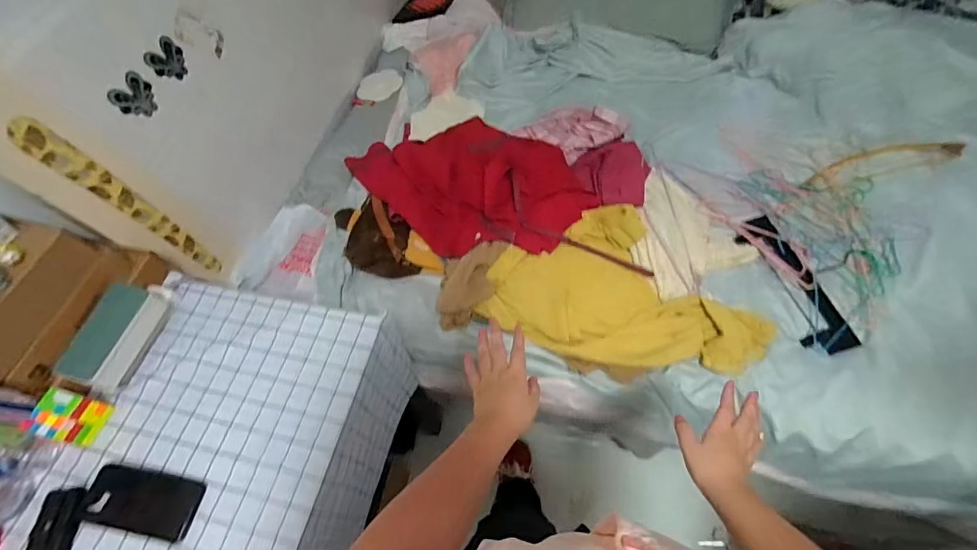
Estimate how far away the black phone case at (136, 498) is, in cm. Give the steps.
Opposite edges: (89, 488), (195, 514)
Physical span ≈ 15.2 cm
Span in the image = √((195 - 89)² + (514 - 488)²) = 109 px
Focal length ≈ 440 px
Depth = focal length × physical span / span in the image = 440 × 15.2 / 109 = 61.4 cm
